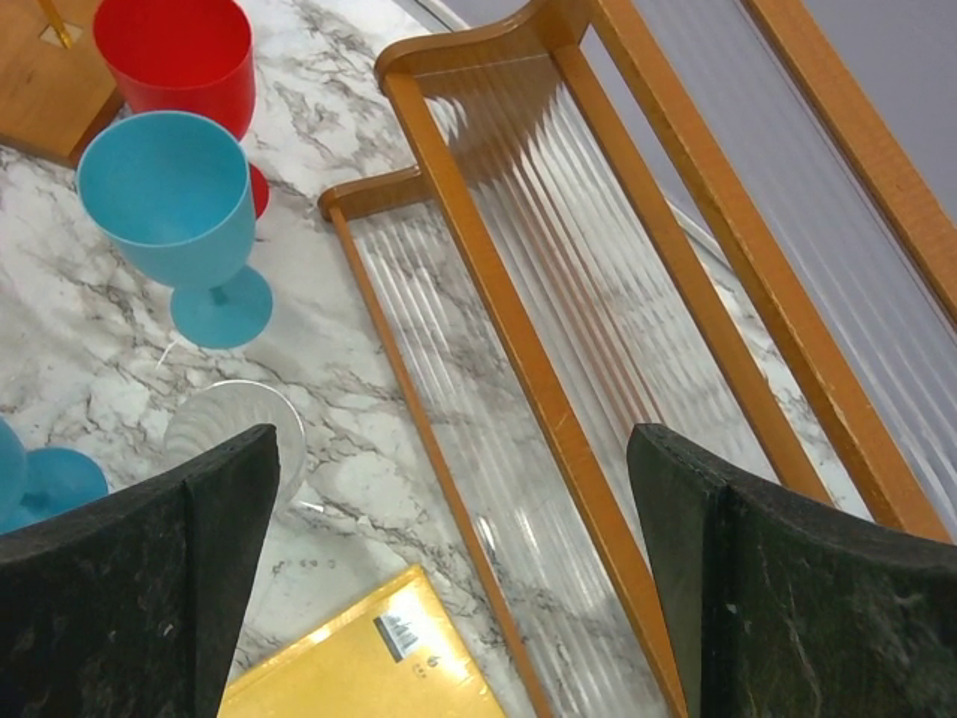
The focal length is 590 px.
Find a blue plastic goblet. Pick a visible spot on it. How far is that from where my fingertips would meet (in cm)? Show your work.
Where the fingertips would meet: at (454, 434), depth ≈ 14.9 cm
Blue plastic goblet: at (165, 186), depth ≈ 34.4 cm
Forward = object depth − fingertip depth = 34.4 − 14.9 = 19.5 cm
Right of the fingertips ≈ -18.0 cm
Down from the fingertips ≈ -12.2 cm
Distance = √(forward² + right² + down²) = √(19.5² + (-18.0)² + (-12.2)²) = 29.2 cm
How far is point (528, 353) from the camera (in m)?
0.330
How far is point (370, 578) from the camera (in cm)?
41.9
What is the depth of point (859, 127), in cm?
24.8
